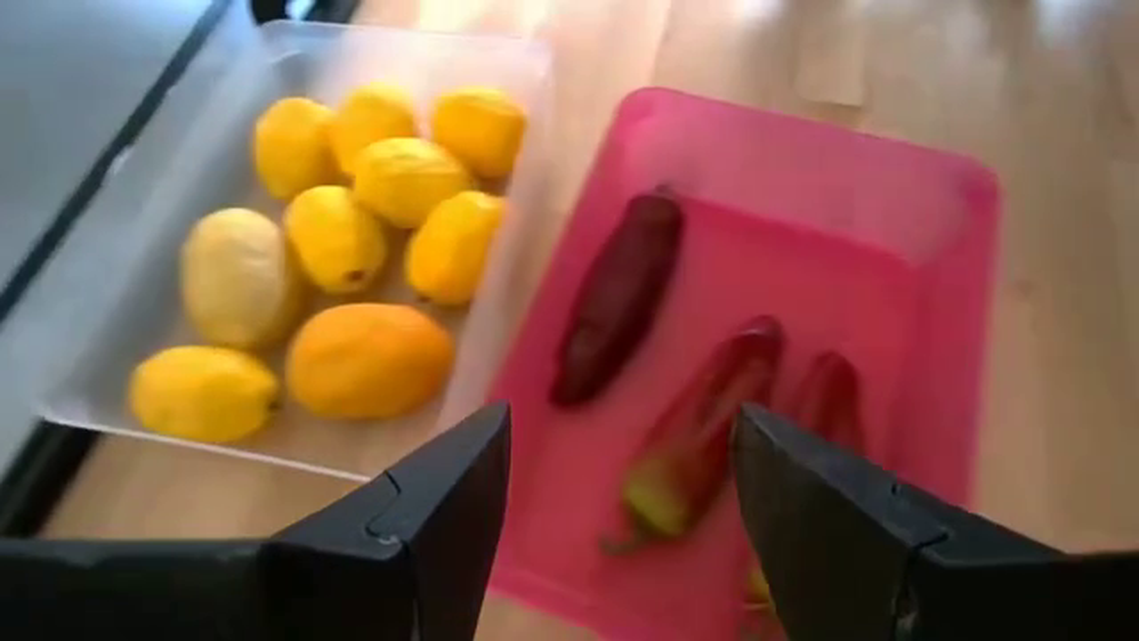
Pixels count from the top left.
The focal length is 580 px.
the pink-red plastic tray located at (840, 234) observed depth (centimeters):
32.6
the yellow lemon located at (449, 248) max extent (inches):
2.4
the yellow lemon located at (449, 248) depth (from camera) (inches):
11.7
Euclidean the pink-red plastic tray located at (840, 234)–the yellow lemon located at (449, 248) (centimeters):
21.8
